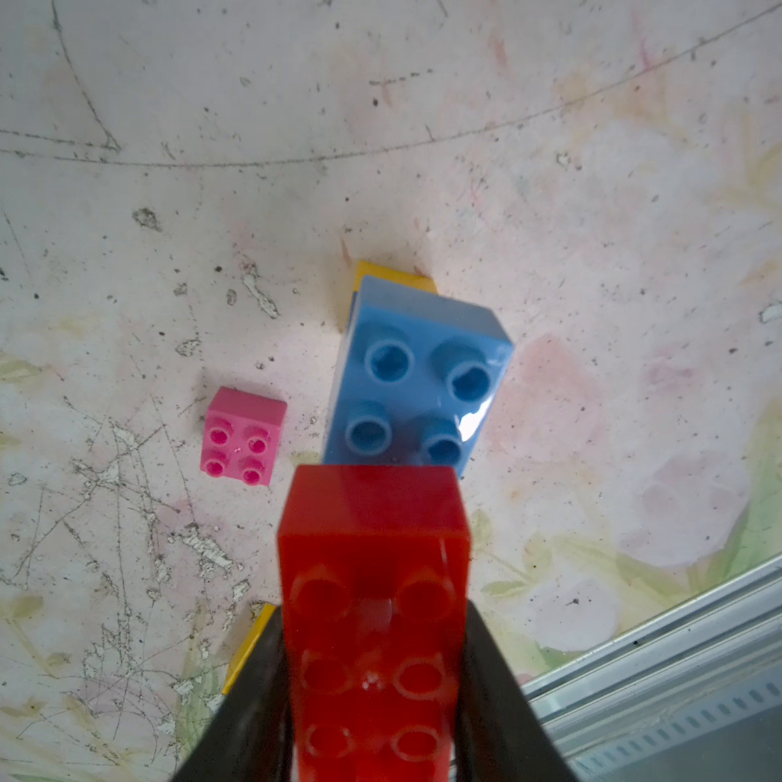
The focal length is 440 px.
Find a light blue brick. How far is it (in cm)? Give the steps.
Pixel: (427, 348)
Endpoints: (338, 367), (488, 408)
Span in the image = √((488 − 338)² + (408 − 367)²) = 156 px
True span ≈ 3.1 cm
Distance from the camera = focal length × true span / span in the image = 440 × 3.1 / 156 = 8.7 cm
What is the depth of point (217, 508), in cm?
23.2
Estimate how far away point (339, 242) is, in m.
0.171
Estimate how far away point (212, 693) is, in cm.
30.6
